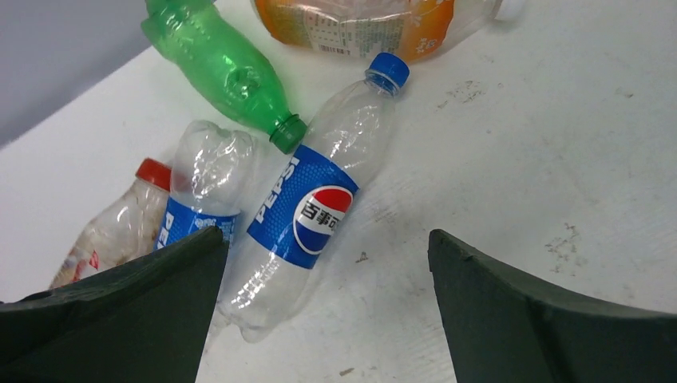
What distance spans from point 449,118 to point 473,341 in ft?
0.717

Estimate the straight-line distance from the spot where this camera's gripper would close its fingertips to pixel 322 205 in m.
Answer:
0.091

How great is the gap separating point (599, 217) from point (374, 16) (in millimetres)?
222

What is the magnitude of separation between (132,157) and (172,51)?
0.118 m

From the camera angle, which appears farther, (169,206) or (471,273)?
(169,206)

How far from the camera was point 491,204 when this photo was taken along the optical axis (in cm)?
26.9

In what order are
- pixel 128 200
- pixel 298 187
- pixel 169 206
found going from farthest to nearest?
pixel 128 200, pixel 169 206, pixel 298 187

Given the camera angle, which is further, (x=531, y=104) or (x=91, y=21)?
(x=91, y=21)

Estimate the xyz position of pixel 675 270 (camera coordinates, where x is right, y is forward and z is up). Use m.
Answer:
(0.241, 0.243, -0.053)

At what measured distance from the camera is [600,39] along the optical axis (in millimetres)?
266

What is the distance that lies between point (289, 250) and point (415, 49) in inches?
6.98

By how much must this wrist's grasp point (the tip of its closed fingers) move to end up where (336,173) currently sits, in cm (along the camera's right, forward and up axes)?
(0.5, 9.0, 3.2)

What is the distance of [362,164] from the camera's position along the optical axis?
10.37 inches

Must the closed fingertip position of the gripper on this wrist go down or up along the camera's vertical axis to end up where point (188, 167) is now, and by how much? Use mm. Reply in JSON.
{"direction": "up", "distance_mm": 38}

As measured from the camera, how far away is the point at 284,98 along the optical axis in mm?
281

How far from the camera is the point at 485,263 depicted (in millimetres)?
101

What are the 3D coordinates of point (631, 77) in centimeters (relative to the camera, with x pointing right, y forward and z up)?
(22.5, 26.0, 9.0)

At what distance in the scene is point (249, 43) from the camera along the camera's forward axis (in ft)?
0.902

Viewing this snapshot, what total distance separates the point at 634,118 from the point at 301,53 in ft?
0.886

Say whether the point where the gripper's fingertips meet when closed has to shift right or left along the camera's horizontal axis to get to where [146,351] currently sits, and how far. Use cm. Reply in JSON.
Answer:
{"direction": "left", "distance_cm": 4.3}

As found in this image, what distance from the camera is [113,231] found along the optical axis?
0.917 feet

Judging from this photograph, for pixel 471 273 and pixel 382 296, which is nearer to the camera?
pixel 471 273

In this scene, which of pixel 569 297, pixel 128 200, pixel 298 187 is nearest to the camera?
pixel 569 297

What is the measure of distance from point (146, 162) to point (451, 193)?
0.823ft

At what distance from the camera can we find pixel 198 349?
0.119m

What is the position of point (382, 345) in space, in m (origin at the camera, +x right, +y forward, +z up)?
(0.037, 0.274, -0.119)

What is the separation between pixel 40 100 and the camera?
33.5 cm
